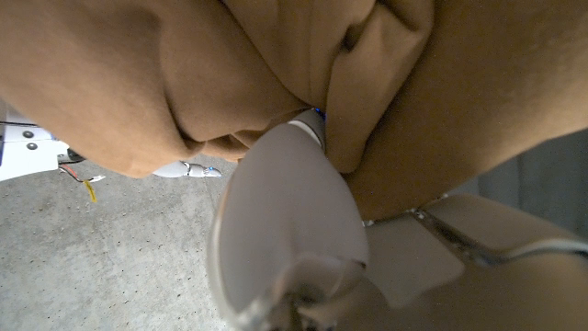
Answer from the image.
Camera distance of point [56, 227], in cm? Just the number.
54.9
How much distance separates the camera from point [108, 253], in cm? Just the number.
61.9
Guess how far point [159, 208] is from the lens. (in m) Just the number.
0.738
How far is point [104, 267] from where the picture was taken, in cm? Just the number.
60.7
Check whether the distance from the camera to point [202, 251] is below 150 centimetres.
yes
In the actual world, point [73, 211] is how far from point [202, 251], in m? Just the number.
0.406
